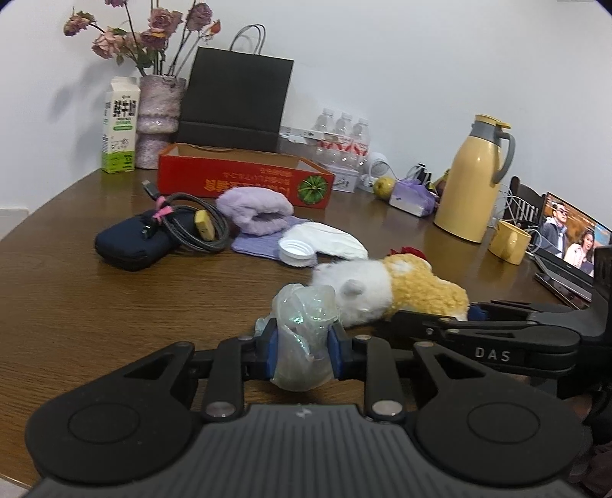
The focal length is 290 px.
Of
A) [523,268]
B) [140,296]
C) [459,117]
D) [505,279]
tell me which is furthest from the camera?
[459,117]

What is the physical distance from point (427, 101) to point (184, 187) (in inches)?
34.56

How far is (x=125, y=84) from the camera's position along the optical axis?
48.0 centimetres

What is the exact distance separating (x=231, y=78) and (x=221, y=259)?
53.0 centimetres

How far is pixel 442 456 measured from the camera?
0.04 meters

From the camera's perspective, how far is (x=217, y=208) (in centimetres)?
33.4

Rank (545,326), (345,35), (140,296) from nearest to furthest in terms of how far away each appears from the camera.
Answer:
(545,326), (140,296), (345,35)

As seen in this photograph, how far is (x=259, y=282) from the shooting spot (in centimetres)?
27.1

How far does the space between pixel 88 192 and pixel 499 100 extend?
1.48 metres

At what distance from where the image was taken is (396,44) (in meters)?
0.73

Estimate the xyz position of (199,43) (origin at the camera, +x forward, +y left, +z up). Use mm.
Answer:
(589, 291, 583)

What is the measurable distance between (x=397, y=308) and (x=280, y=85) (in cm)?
63.0

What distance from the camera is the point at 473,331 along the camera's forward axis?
149 millimetres

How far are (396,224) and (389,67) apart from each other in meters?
0.59

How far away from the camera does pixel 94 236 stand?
0.904 feet

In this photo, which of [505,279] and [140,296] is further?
[505,279]

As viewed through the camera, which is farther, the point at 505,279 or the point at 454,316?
the point at 505,279

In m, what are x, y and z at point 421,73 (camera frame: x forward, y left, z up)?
(0.798, -0.413, 0.642)

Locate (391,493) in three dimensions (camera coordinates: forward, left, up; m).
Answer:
(0.034, -0.015, -0.041)

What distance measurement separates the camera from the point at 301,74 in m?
0.72

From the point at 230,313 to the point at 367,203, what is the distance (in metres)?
0.55

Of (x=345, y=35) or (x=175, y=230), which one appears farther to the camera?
(x=345, y=35)

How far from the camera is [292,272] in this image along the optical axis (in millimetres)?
302
